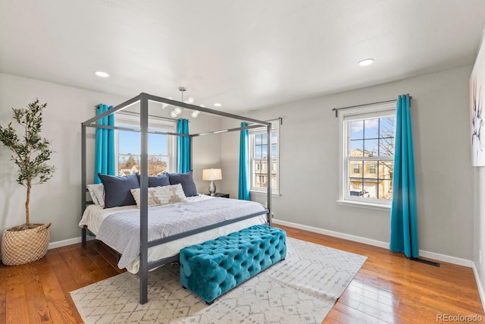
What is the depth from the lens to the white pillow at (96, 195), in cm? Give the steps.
Opposite edges: (97, 183), (97, 205)
Actual size across the view: about 31.4 cm
Apparent size = 205 - 183 = 22 px
Focal length: about 230 px
Distance = focal length * actual size / apparent size = 230 * 31.4 / 22 = 328.3 cm
